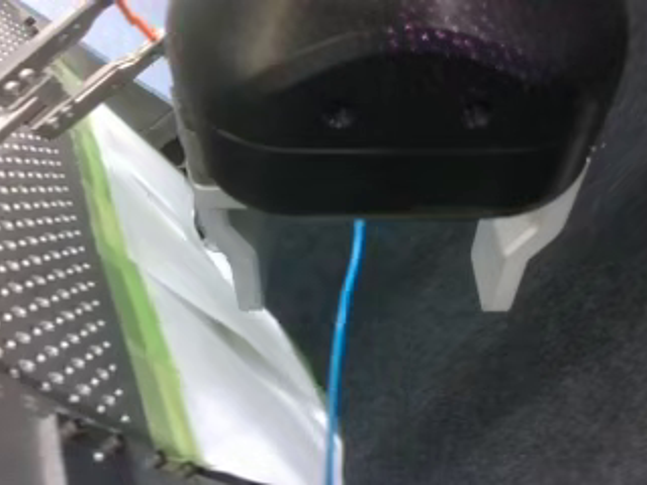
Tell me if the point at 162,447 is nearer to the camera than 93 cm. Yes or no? Yes.
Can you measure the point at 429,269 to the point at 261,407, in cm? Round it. 37 cm or so.
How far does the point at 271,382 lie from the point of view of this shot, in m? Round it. That's 0.71 m.
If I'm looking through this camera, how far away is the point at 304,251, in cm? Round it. The depth is 93 cm.
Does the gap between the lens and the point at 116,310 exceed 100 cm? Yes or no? No.
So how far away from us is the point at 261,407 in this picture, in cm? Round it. It's roughly 61 cm from the lens.
